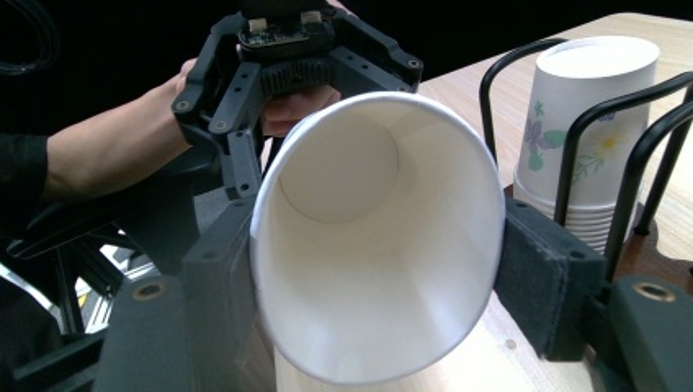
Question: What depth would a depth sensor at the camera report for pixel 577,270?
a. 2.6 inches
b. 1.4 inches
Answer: a

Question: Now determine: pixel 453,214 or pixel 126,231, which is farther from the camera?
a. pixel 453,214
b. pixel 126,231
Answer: b

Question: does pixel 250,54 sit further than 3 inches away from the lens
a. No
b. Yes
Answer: b

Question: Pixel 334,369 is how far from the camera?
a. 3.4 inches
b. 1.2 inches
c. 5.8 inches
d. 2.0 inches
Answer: a

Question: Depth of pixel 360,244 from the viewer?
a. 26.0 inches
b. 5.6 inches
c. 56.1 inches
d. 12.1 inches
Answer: b

